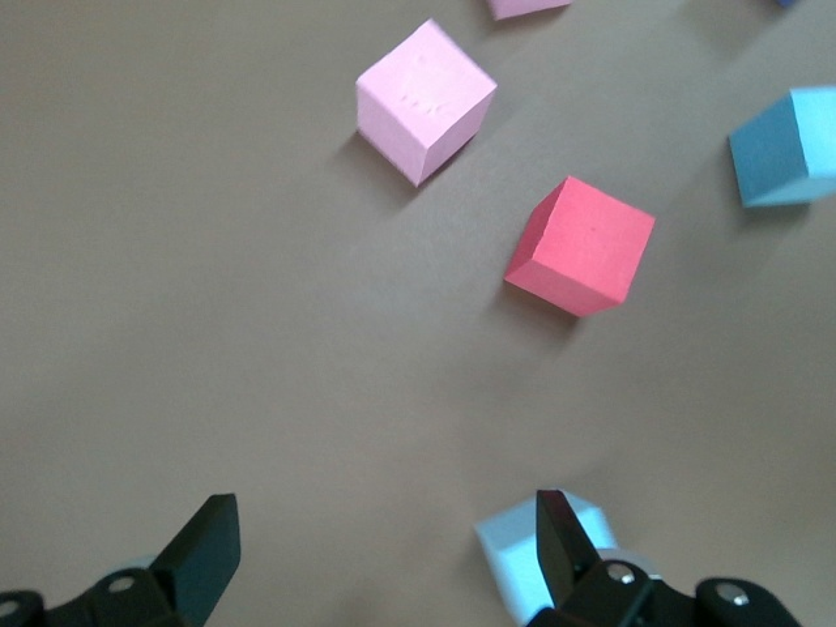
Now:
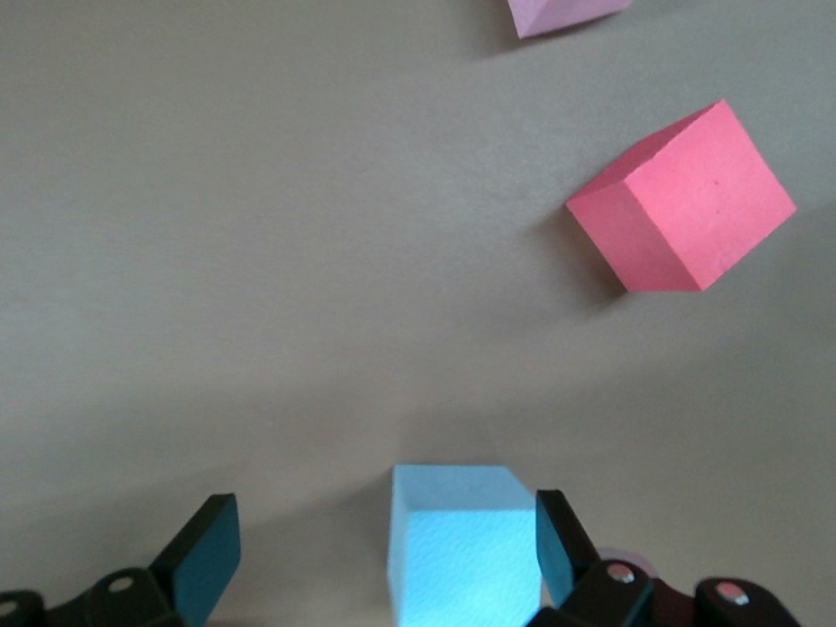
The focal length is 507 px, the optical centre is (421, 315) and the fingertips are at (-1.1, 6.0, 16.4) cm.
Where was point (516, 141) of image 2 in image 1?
[449, 254]
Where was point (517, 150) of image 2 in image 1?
[453, 260]
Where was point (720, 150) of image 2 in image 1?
[584, 208]
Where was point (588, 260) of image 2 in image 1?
[540, 309]
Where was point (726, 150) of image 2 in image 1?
[588, 205]
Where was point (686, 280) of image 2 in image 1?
[608, 300]
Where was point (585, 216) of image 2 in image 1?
[522, 282]
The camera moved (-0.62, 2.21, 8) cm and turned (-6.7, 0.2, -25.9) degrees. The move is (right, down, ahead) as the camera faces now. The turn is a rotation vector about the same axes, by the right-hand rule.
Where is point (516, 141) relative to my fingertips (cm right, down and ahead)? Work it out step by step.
Same point in image 1: (449, 254)
Lens distortion: small
Corrected for the turn = (449, 254) rotated by (6.7, -0.2, 25.9) degrees = (485, 213)
Parallax in y = 213 - 141 = 72 px
Pixels from centre = 213 - 315 = -102 px
Depth = (focal length * move down - pixels from centre * move ahead) / parallax = (507 * 2.21 - (-102) * 8) / 72 = (1120.47 - (-816)) / 72 = 1936.47 / 72 = 26.9 cm
Right of the camera = (x - centre x) * depth / focal length = (516 - 421) * 26.9 / 507 = 5.0 cm
Down from the camera = (y - centre y) * depth / focal length = (141 - 315) * 26.9 / 507 = -9.2 cm
From the fingertips = (right, down, depth) - fingertips = (5.0, -9.2, 26.9) - (-1.1, 6.0, 16.4) = (6.1, -15.2, 10.5) cm
Would the fingertips close on that exact spot? no
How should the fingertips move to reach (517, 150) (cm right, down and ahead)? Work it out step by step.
Same point in image 1: (453, 260)
Lens distortion: small
Corrected for the turn = (453, 260) rotated by (6.7, -0.2, 25.9) degrees = (486, 221)
Parallax in y = 221 - 150 = 71 px
Pixels from centre = 221 - 315 = -94 px
Depth = (focal length * move down - pixels from centre * move ahead) / parallax = (507 * 2.21 - (-94) * 8) / 71 = (1120.47 - (-752)) / 71 = 1872.47 / 71 = 26.4 cm
Right of the camera = (x - centre x) * depth / focal length = (517 - 421) * 26.4 / 507 = 5.0 cm
Down from the camera = (y - centre y) * depth / focal length = (150 - 315) * 26.4 / 507 = -8.6 cm
From the fingertips = (right, down, depth) - fingertips = (5.0, -8.6, 26.4) - (-1.1, 6.0, 16.4) = (6.1, -14.6, 10.0) cm
Would the fingertips close on that exact spot? no
